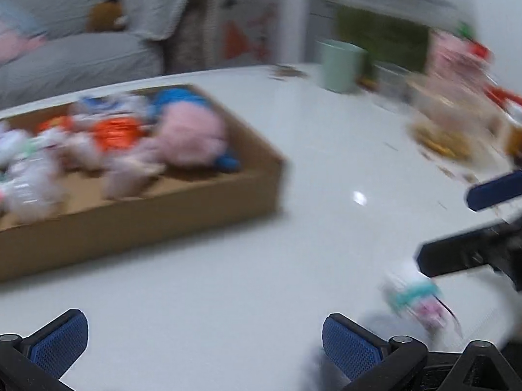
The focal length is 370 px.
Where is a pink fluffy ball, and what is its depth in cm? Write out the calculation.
Pixel: (190, 134)
Edges: (156, 134), (225, 134)
Apparent span = 225 − 156 = 69 px
Physical span ≈ 6.1 cm
Distance from the camera = focal length × physical span ÷ apparent span = 370 × 6.1 ÷ 69 = 32.7 cm
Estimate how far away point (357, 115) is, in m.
0.480
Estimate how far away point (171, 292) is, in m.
0.229
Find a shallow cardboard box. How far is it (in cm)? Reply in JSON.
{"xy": [185, 202], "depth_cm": 24.3}
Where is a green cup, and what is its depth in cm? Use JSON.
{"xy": [343, 59], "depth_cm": 52.0}
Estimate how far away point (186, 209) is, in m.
0.247
